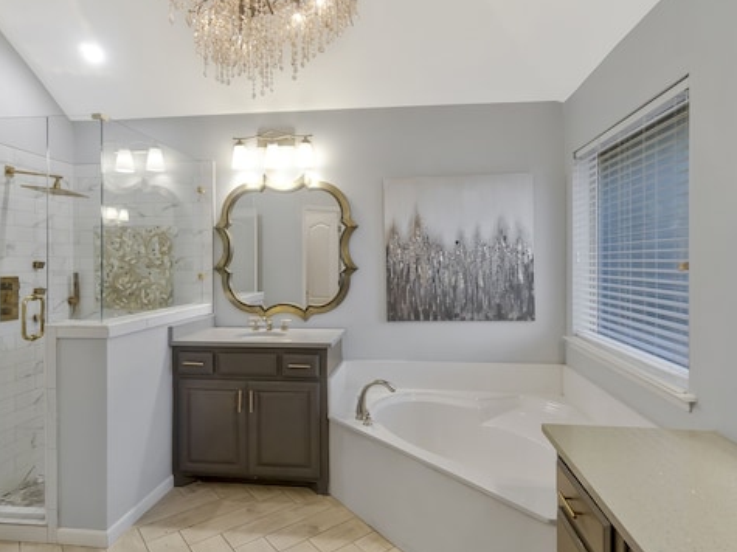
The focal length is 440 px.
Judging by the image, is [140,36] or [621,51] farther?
[140,36]

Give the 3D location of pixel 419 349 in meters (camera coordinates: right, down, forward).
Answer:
(0.35, 0.51, 3.00)

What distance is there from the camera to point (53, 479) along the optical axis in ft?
6.86

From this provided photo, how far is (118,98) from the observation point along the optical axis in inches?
119

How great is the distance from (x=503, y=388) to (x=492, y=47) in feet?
6.96

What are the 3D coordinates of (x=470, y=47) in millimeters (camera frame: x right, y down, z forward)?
(602, -1348, 2559)

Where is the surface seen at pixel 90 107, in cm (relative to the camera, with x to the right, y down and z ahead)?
(-200, -121, 312)

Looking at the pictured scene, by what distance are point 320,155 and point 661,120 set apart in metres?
1.99

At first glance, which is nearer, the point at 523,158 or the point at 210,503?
the point at 210,503

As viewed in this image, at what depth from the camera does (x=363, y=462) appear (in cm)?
230

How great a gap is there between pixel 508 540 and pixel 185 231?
2.64 meters

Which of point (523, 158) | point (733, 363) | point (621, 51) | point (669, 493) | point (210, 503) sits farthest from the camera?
point (523, 158)

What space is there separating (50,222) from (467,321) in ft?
9.26

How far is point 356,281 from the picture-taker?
9.95 ft

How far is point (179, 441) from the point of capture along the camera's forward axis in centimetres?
261

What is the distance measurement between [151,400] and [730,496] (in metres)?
2.50

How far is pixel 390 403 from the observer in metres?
2.70

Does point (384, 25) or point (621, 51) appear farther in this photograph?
point (384, 25)

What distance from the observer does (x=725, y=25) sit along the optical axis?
4.60 ft

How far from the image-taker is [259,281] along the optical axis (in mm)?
3084

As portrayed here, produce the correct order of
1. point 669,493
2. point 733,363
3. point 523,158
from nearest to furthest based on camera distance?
point 669,493, point 733,363, point 523,158

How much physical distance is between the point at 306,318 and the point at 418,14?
78.8 inches

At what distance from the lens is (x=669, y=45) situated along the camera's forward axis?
1706mm
